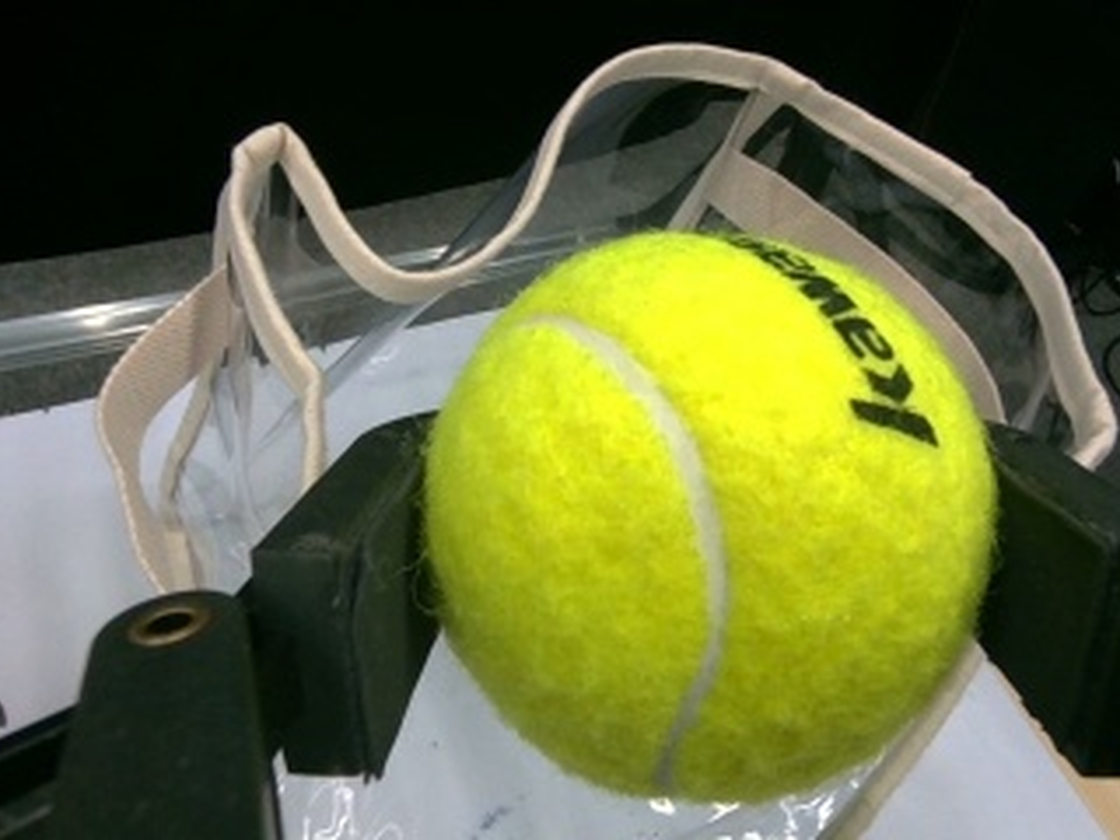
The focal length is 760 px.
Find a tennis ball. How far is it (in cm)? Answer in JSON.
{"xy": [708, 481], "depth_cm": 6.6}
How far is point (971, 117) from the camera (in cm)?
139.8
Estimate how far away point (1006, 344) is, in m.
0.236
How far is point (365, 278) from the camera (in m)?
0.195
